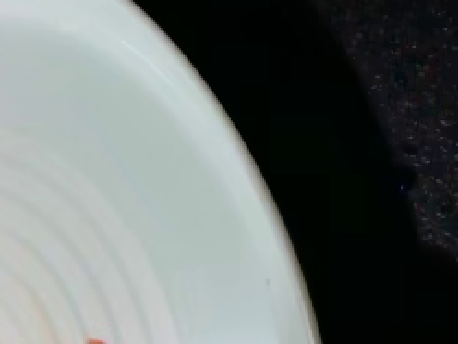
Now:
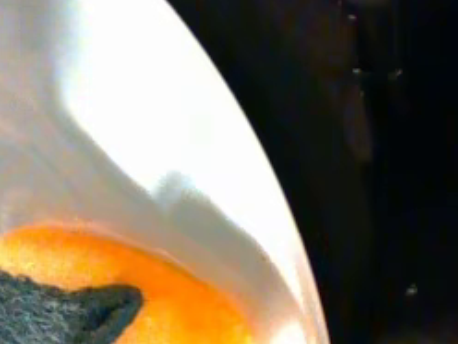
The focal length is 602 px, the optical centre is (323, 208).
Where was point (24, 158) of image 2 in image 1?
out of view
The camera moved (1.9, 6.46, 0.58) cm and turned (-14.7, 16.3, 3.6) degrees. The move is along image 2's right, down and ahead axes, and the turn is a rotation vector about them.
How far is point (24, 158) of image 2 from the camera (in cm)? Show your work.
Match in image 1: out of view, so can't triangulate
Estimated depth ≈ 11.3 cm
